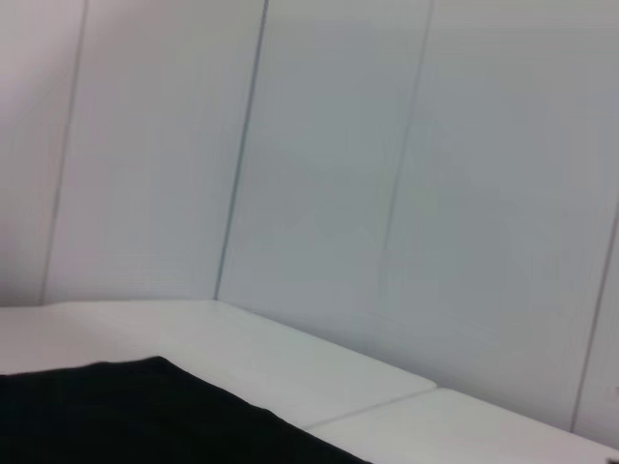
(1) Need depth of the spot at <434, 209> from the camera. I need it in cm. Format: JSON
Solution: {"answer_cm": 99.8}
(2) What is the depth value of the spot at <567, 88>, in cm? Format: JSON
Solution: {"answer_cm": 89.7}
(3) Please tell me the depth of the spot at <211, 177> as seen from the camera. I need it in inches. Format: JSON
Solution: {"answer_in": 46.4}
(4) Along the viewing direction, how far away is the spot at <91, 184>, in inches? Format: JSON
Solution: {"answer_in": 40.5}
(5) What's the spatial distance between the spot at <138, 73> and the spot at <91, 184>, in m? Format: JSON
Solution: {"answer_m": 0.212}
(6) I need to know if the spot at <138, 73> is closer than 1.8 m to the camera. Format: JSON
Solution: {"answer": true}
